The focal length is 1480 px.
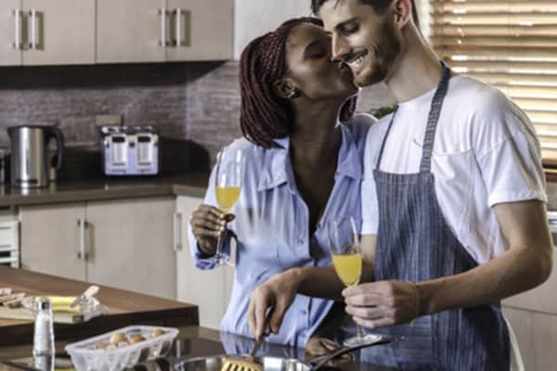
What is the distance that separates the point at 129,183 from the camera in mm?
6931

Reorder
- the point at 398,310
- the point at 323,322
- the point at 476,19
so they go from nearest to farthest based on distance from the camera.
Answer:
the point at 398,310
the point at 323,322
the point at 476,19

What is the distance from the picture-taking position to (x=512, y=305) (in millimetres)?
5392

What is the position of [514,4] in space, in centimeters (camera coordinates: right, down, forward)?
(96, -74, 605)

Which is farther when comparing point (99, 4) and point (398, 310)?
point (99, 4)

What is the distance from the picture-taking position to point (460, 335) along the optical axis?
3.17 meters

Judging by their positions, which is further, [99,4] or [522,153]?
[99,4]

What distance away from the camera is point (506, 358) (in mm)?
3203

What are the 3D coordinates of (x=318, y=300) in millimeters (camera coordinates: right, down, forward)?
(97, 277, 3580)

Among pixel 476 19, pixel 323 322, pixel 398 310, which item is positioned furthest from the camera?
pixel 476 19

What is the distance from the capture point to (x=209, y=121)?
7754mm

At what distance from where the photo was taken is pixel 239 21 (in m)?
7.46

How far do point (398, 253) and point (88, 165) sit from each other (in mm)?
4325

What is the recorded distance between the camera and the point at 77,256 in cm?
657

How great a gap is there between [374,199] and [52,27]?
11.7 feet

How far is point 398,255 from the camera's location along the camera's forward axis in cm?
329

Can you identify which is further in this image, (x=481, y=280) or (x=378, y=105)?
(x=378, y=105)

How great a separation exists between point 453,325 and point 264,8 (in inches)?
168

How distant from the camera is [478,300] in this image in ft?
9.83

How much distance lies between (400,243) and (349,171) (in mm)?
427

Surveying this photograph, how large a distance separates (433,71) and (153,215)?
3.72 m

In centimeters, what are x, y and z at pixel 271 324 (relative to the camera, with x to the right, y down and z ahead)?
(-1, 29, 312)

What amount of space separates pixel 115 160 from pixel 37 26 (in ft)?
2.72
